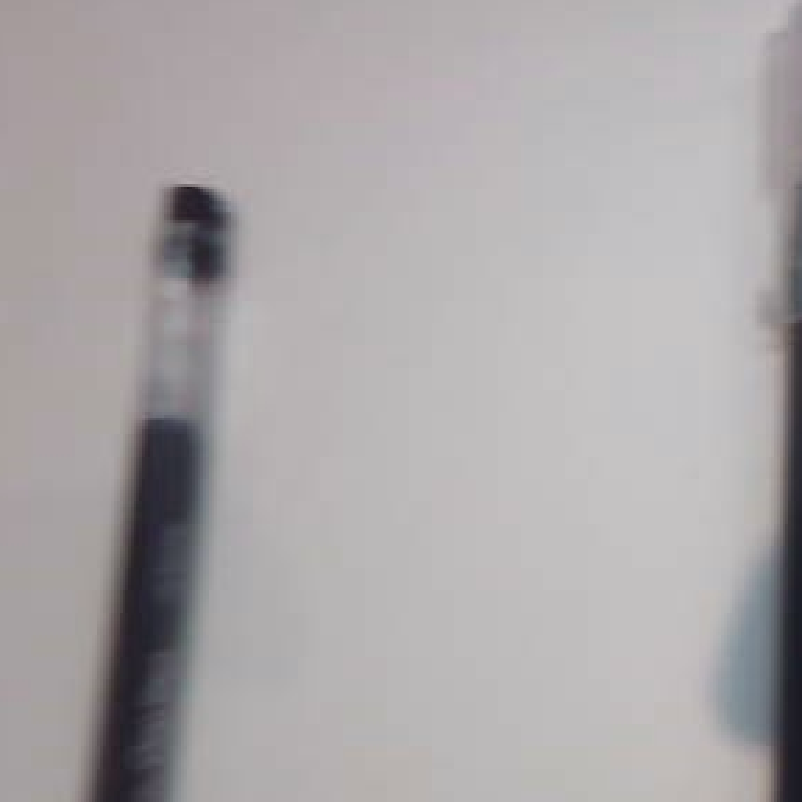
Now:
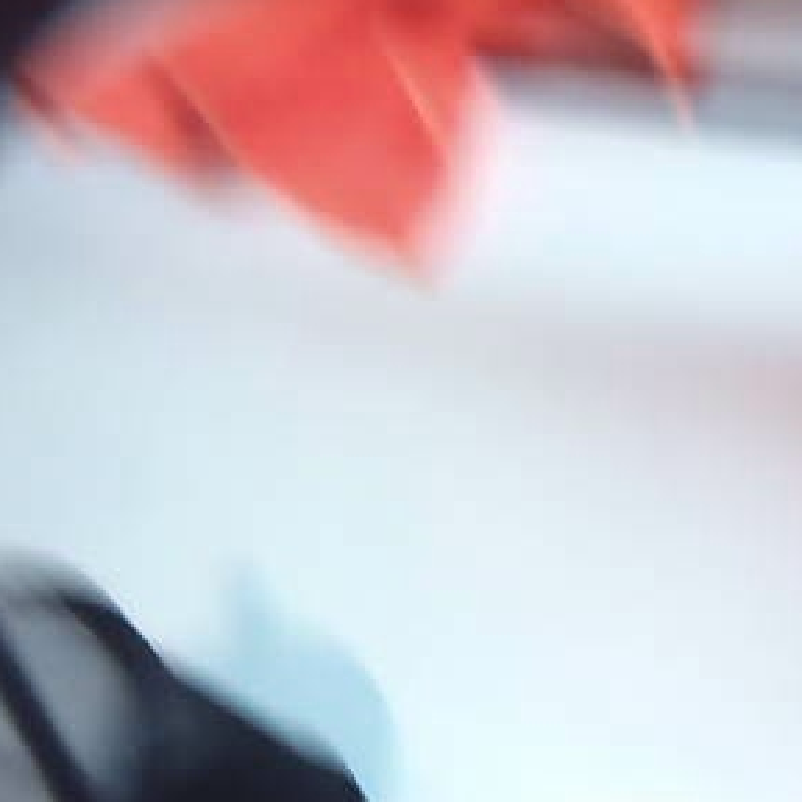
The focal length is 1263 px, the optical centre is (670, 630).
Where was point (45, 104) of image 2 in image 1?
out of view
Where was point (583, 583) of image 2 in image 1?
out of view
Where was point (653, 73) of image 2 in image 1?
out of view
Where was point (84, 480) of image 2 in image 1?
out of view
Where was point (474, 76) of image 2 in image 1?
out of view
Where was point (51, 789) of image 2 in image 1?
out of view
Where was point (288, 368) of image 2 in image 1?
out of view
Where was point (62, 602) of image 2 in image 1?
out of view
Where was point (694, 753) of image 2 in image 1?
out of view
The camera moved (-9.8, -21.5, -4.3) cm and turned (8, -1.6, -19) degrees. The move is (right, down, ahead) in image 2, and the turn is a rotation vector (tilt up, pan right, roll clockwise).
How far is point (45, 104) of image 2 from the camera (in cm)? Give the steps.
Same point in image 1: out of view, so can't triangulate
Depth ≈ 47.4 cm
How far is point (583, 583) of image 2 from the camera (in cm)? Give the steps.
Same point in image 1: out of view, so can't triangulate
Depth ≈ 32.8 cm
